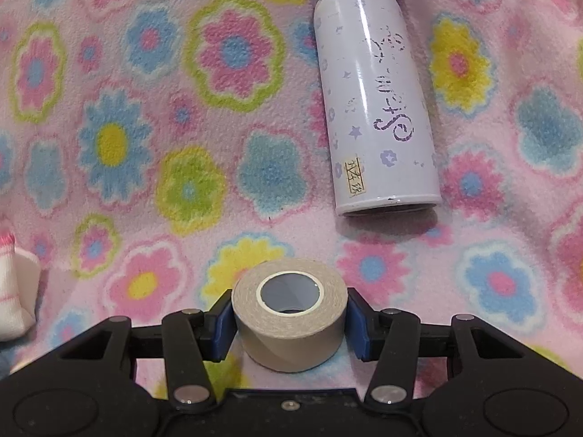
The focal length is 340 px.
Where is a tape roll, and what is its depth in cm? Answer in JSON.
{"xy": [290, 320], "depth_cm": 11.2}
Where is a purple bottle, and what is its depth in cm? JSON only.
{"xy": [374, 99], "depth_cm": 17.2}
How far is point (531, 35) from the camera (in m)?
0.139
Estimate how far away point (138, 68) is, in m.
0.196
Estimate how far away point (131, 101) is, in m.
0.201
